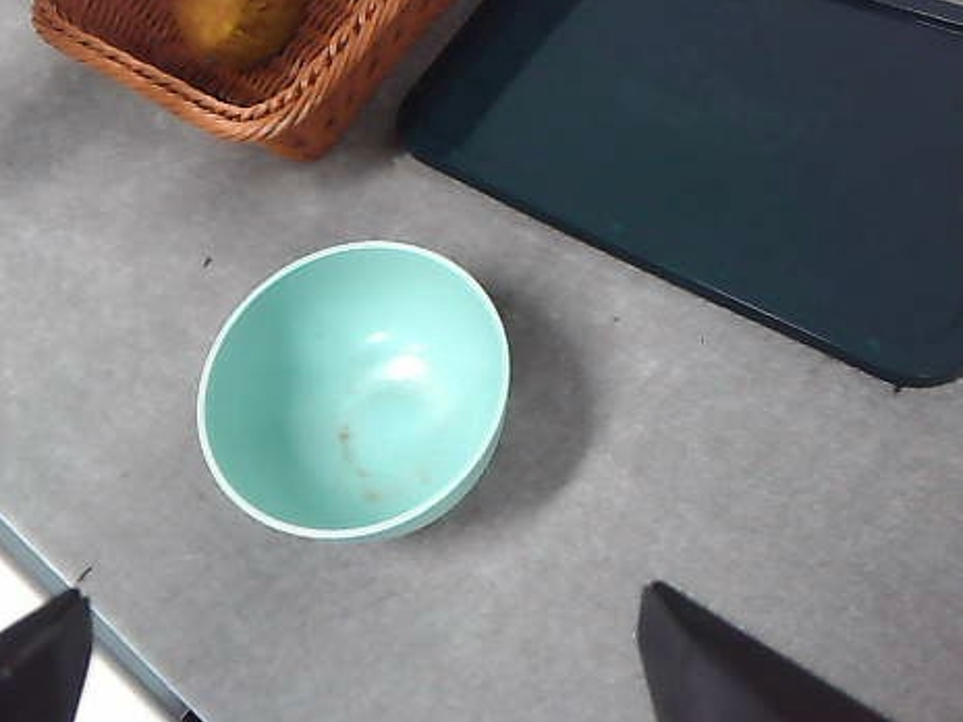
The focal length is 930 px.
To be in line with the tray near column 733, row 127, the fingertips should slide 15.5 centimeters right.
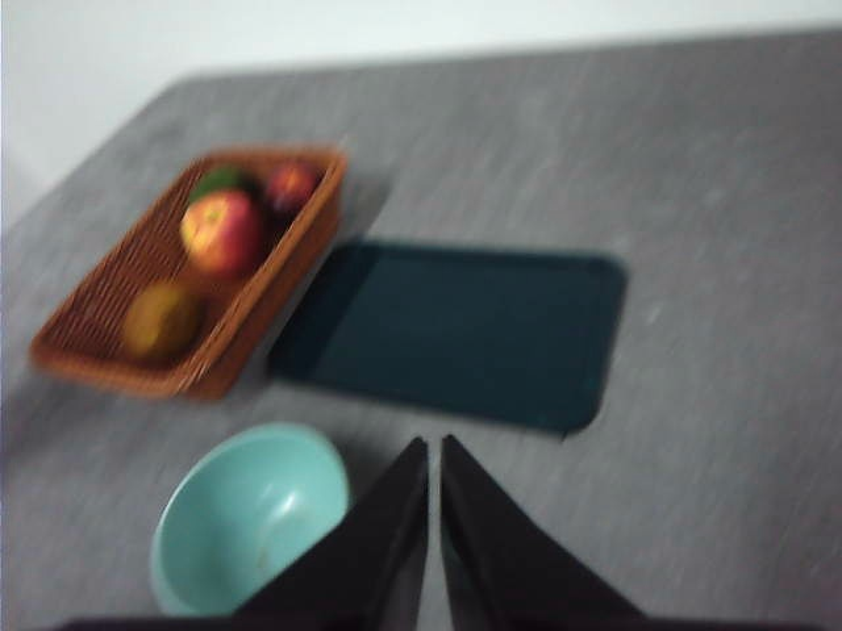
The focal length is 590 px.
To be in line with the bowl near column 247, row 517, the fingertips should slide 12.2 centimeters left.
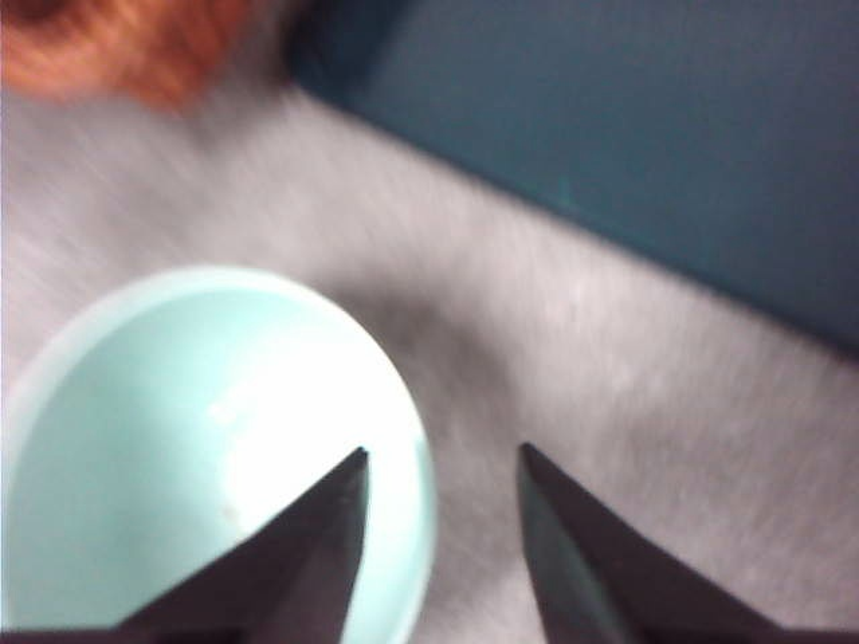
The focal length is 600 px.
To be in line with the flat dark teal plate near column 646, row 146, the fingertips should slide 6.8 centimeters right.
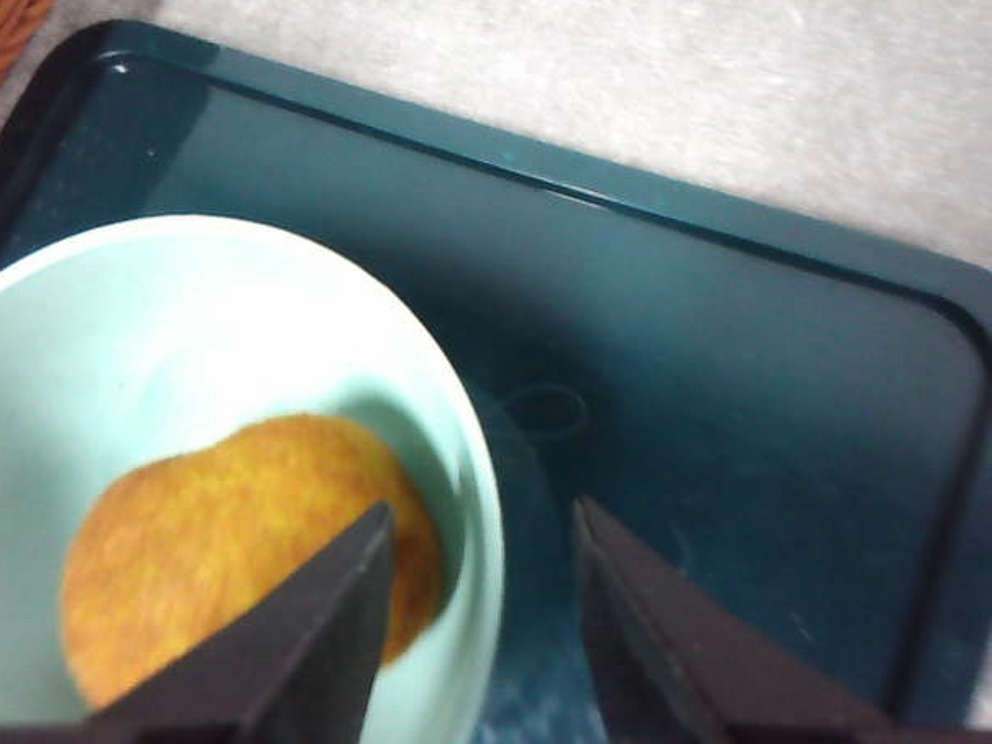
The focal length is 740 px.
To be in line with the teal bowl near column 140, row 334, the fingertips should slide 7.4 centimeters left.
